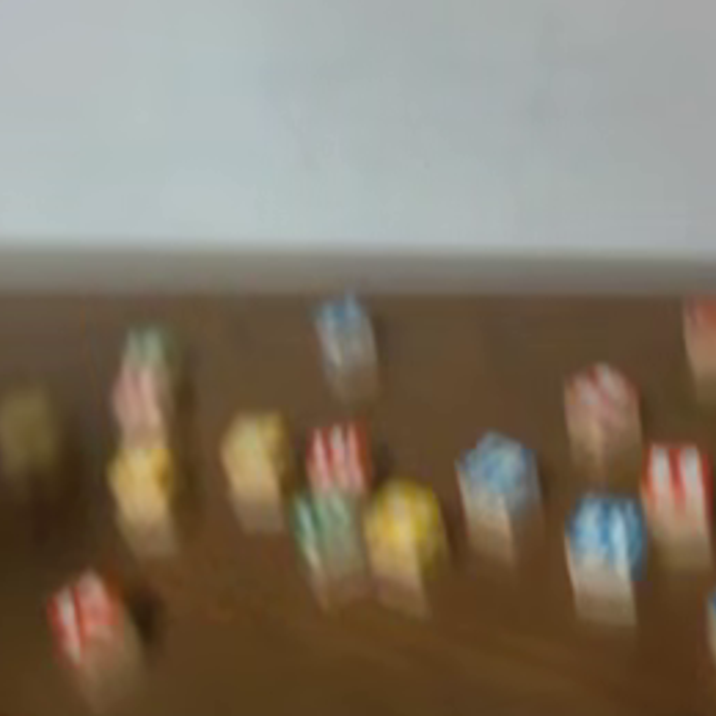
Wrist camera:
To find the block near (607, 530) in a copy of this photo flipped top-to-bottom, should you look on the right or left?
right
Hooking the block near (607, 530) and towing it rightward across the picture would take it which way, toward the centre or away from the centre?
away from the centre
